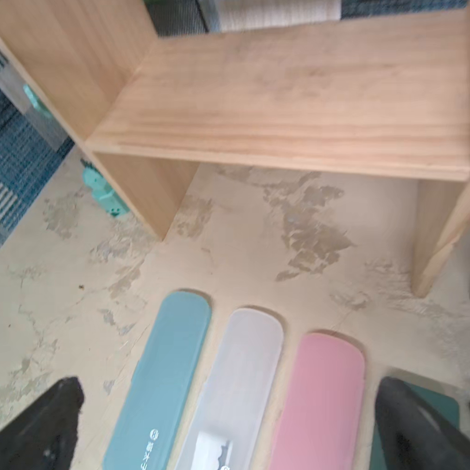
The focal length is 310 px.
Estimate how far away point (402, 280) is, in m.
0.401
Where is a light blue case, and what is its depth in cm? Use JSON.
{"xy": [136, 458], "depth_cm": 36.8}
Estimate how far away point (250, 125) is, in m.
0.308
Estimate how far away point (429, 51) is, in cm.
30.2
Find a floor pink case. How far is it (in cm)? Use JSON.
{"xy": [314, 442], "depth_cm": 33.2}
